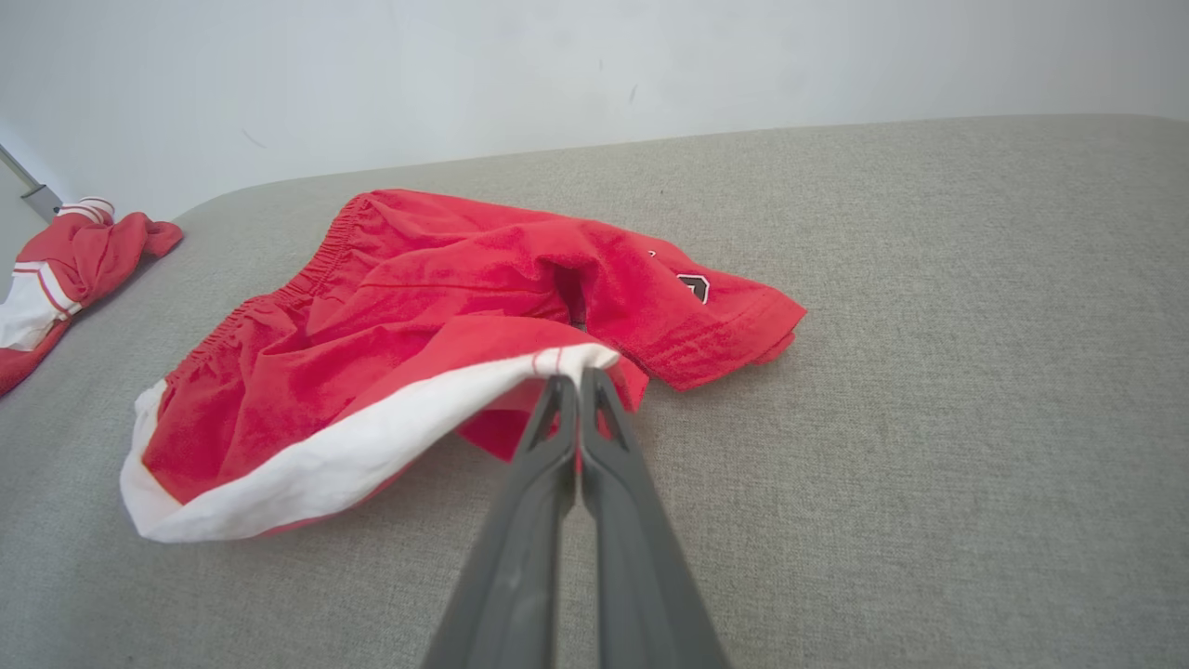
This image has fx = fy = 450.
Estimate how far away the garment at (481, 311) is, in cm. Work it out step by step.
Physical size ≈ 28.0 cm
Endpoints: (137, 420), (678, 250)
Size in pixels = √((678 - 137)² + (420 - 250)²) = 567 px
Depth = focal length × physical size / size in pixels = 450 × 28.0 / 567 = 22.2 cm
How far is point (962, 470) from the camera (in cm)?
15.5
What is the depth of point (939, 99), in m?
0.441
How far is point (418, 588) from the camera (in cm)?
16.6
